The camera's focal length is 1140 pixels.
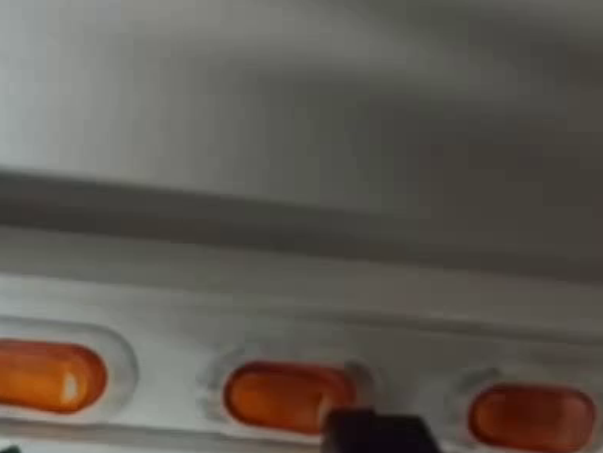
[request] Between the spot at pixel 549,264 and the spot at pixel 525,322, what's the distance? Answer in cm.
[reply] 3.8
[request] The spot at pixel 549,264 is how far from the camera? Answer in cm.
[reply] 23.1
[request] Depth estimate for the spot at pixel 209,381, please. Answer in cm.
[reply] 18.8
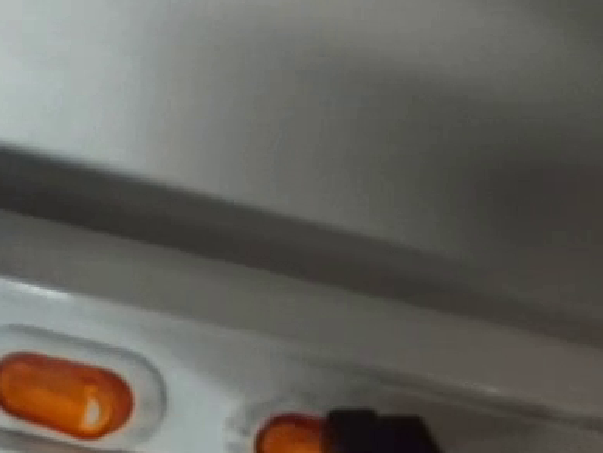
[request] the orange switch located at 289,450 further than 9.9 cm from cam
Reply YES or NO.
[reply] YES.
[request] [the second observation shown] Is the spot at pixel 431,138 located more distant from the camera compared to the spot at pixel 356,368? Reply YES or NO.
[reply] YES.
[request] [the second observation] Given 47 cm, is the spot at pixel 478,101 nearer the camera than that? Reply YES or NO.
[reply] YES.
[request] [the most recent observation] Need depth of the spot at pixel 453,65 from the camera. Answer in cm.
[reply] 19.3
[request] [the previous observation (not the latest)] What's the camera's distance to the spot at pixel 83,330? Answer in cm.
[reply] 18.2
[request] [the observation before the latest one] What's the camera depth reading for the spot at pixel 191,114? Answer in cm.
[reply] 21.1
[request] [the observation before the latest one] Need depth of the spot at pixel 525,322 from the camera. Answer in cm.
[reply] 19.5
